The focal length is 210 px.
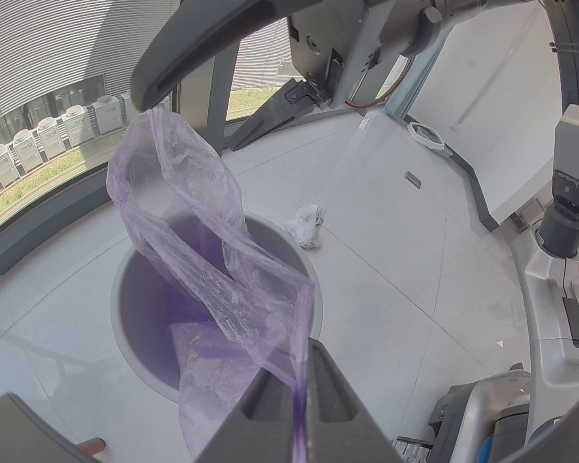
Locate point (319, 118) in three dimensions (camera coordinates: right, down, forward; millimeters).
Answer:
(174, -674, 1163)

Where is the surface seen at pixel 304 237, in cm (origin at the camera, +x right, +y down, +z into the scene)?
(4.0, 1.6, 56.1)

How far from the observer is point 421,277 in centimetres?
67.0

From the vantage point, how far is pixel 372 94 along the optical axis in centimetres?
142.4

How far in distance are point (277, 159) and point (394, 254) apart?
1.820ft

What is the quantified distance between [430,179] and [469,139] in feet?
4.661

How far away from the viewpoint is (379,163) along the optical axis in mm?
1084

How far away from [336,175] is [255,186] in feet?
1.212

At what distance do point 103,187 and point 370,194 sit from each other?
926mm

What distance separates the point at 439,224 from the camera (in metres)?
0.944

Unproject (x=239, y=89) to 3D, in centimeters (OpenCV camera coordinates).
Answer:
(-19.1, -53.5, 69.8)

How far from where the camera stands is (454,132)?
6.289 ft

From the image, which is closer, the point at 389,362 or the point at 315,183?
the point at 389,362

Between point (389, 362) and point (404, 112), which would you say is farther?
point (404, 112)

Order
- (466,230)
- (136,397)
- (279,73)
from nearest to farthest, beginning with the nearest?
(136,397) < (279,73) < (466,230)

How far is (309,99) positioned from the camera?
140 mm

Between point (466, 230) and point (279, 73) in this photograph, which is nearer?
point (279, 73)

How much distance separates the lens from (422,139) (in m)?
1.743

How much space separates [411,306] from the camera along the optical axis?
1.908ft

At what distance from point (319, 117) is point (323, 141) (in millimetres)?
278

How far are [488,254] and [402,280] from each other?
37.11 inches

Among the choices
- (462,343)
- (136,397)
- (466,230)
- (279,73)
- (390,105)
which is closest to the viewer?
(136,397)

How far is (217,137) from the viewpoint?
558 millimetres
